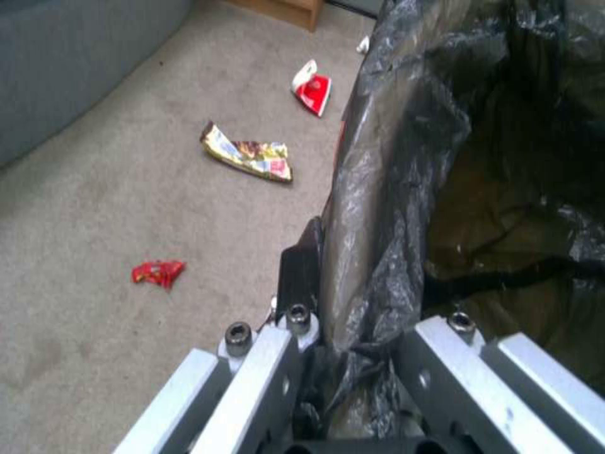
What's the physical length of the red scrap? Give it in cm.
6.9 centimeters
